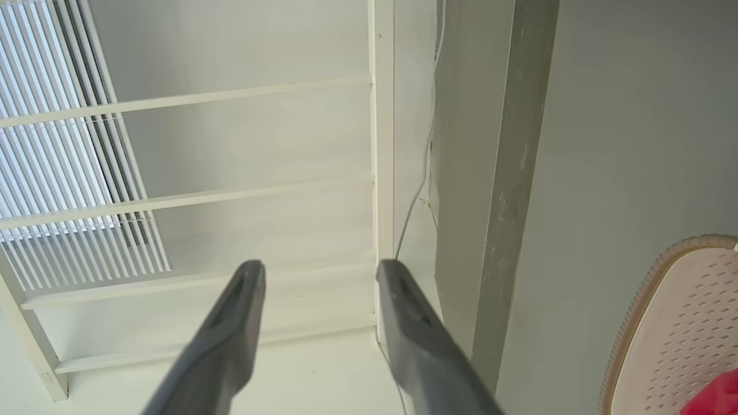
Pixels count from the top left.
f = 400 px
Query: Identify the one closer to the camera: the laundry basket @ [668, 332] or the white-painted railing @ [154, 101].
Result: the laundry basket
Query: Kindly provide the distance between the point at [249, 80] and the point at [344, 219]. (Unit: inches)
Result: 17.3 inches
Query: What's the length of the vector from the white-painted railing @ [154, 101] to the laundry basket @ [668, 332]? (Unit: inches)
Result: 31.0 inches
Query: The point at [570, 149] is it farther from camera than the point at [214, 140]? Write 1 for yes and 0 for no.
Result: 0
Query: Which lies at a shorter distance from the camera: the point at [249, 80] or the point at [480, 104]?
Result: the point at [480, 104]
